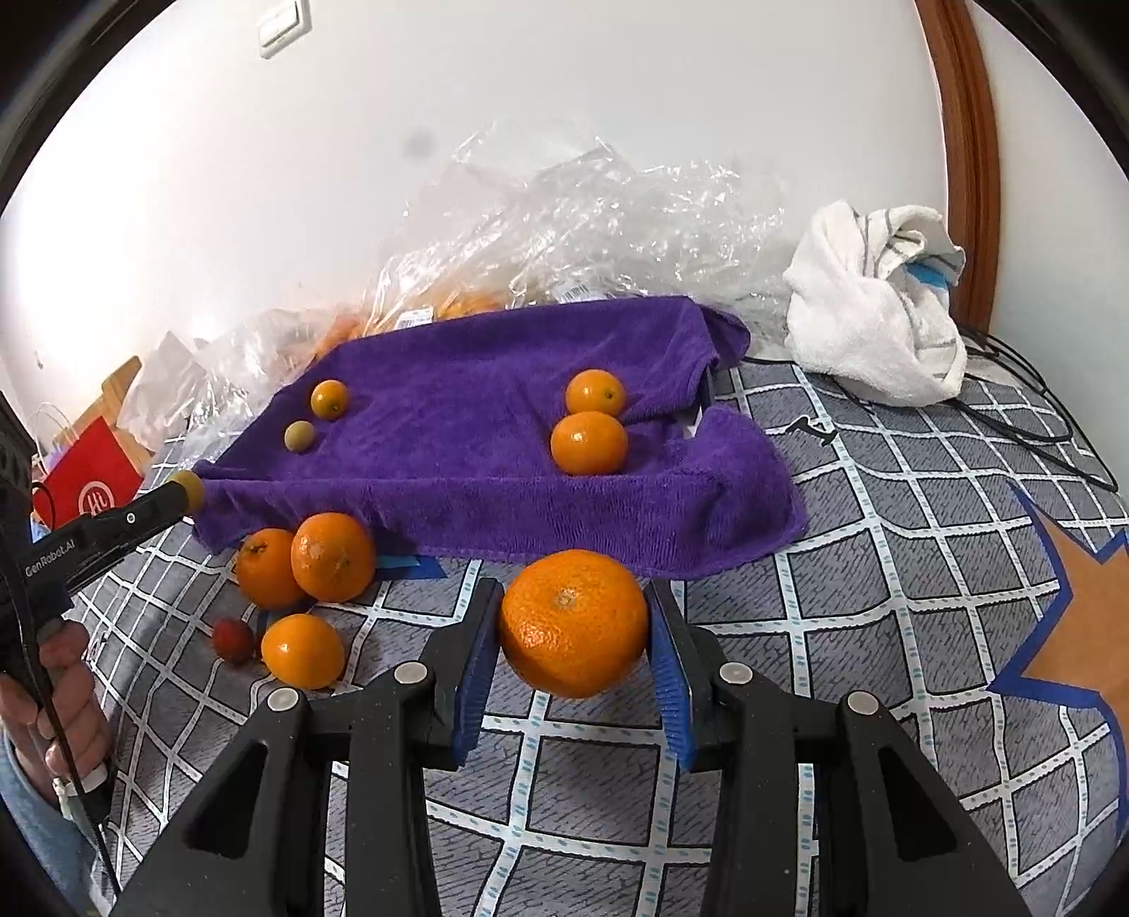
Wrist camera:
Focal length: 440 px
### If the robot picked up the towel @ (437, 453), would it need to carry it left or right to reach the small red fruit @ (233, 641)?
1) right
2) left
2) left

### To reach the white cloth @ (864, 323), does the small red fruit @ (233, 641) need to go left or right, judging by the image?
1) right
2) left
1) right

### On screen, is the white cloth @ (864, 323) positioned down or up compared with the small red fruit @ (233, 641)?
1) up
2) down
1) up

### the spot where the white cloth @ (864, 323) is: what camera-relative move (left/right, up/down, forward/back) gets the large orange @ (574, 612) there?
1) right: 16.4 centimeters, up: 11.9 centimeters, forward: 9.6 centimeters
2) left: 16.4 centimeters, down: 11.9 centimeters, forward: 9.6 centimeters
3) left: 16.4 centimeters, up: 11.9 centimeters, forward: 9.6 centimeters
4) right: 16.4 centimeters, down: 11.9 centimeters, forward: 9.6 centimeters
1) right: 16.4 centimeters, up: 11.9 centimeters, forward: 9.6 centimeters

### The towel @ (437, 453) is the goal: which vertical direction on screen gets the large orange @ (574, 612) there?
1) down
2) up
2) up

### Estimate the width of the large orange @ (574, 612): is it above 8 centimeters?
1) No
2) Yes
1) No

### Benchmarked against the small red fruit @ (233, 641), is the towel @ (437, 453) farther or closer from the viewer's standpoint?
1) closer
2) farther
2) farther

